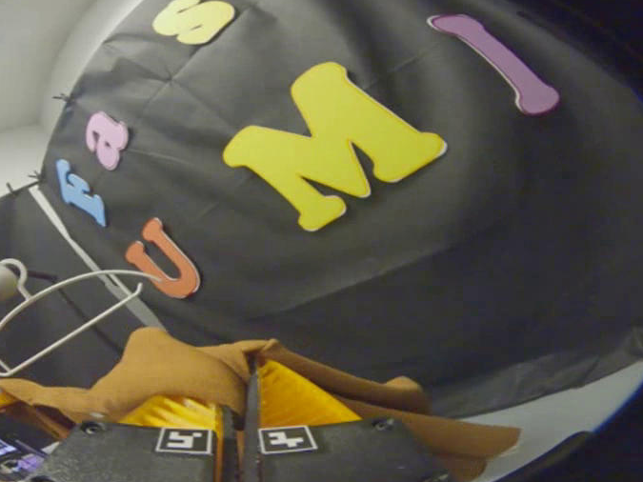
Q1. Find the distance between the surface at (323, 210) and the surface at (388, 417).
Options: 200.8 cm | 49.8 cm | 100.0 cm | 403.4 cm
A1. 49.8 cm

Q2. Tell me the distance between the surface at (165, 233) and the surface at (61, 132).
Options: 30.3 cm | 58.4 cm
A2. 58.4 cm

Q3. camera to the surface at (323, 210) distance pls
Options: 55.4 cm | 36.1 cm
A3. 55.4 cm

